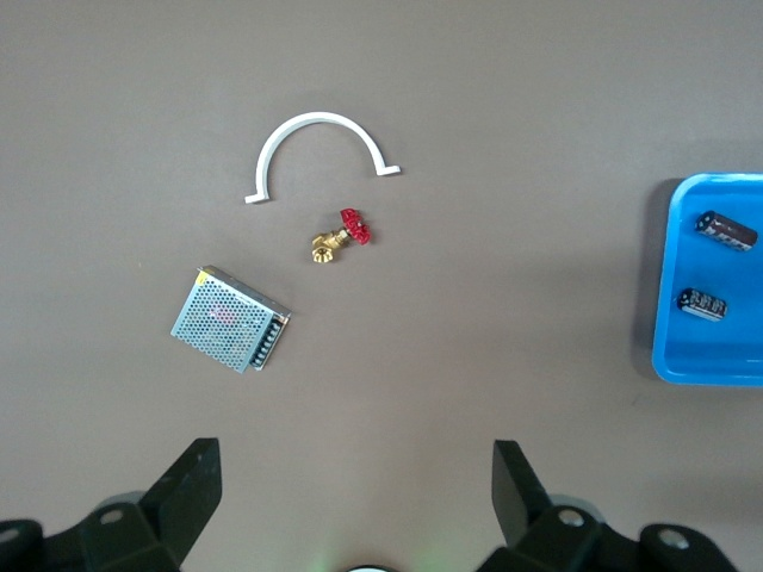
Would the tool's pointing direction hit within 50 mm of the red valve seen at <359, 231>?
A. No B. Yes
A. No
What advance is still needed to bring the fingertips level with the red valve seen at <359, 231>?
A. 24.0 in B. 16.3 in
B. 16.3 in
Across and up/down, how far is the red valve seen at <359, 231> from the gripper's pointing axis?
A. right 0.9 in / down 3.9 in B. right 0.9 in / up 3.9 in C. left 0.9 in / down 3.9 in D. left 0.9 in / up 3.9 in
D. left 0.9 in / up 3.9 in
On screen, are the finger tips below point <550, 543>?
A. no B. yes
A. no
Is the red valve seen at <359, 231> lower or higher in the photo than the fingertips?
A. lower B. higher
B. higher
